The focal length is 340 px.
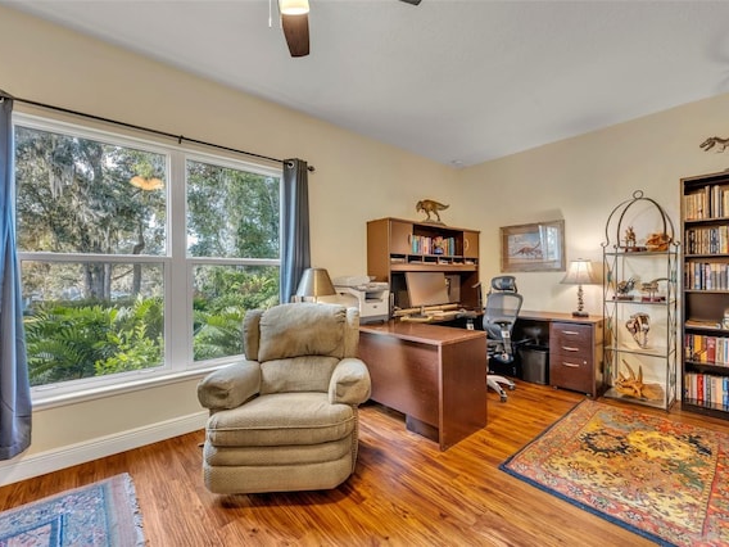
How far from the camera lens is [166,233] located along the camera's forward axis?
258 centimetres

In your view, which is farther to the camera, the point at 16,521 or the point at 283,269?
the point at 283,269

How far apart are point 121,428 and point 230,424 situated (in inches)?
45.3

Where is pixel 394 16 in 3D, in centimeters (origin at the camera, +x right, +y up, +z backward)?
(18, 148, -194)

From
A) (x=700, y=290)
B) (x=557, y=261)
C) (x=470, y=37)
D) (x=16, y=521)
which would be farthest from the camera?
(x=557, y=261)

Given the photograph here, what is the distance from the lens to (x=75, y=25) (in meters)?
2.15

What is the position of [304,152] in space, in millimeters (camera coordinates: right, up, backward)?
(-549, 1137, -3205)

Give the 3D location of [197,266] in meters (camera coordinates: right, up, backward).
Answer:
(-1.29, 0.06, -2.71)

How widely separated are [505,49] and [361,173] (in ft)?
5.82

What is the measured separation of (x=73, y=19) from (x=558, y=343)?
437 centimetres

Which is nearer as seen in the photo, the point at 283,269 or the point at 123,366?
the point at 123,366

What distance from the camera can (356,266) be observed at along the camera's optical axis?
11.7ft

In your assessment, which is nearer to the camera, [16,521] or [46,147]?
[16,521]

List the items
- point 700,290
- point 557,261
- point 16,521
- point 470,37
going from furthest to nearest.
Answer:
point 557,261 > point 700,290 > point 470,37 > point 16,521

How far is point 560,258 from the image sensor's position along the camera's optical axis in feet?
12.1

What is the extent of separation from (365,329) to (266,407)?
1165 millimetres

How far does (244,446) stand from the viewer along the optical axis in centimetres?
172

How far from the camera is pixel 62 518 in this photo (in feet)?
5.54

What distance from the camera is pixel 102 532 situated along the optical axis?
1590 mm

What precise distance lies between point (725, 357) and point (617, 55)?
95.9 inches

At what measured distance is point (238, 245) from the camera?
2.92 metres

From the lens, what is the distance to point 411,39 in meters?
2.14

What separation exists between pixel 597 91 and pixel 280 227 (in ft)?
9.57
